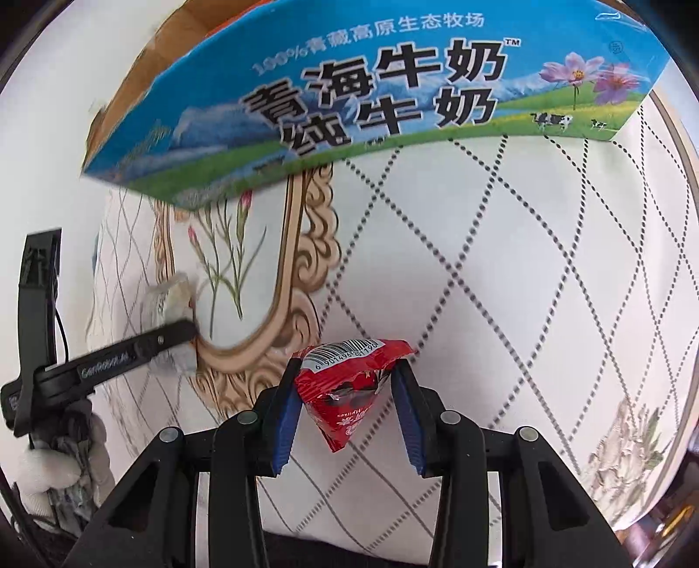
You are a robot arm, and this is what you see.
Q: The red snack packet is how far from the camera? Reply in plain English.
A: Depth: 10.2 centimetres.
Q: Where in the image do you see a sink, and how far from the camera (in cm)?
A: I can't spot any sink.
